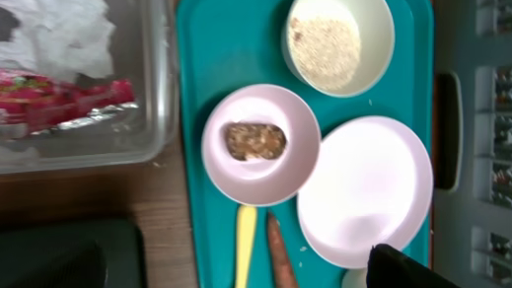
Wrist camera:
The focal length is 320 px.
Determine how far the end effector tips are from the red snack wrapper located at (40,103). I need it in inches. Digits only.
10.0
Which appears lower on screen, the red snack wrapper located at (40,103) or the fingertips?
the fingertips
